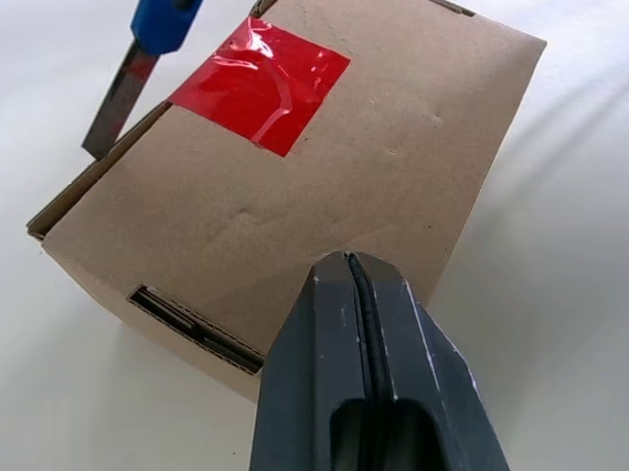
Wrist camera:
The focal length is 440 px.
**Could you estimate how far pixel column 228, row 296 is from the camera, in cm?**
9.7 centimeters

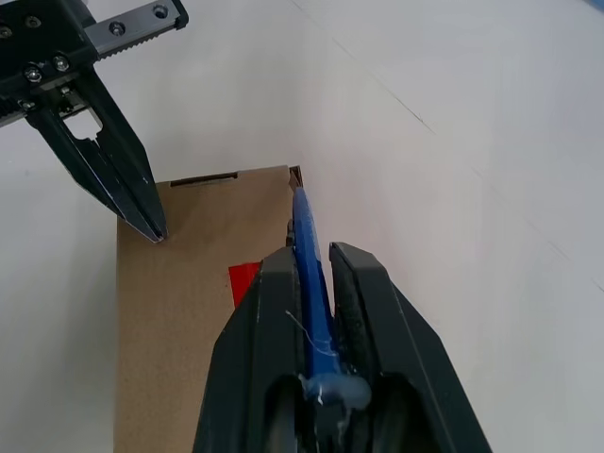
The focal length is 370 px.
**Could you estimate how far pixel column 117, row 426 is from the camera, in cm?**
14.1 centimeters

